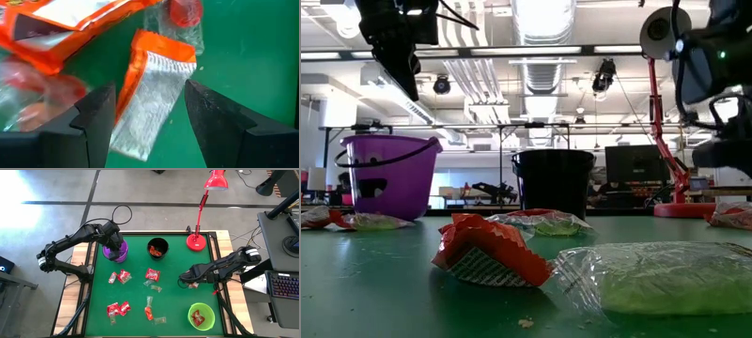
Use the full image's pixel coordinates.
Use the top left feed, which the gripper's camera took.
### If you measured the small orange wrapper near x=152, y=92 with a tape, what would you get along its longest side, in inches?
2.9 inches

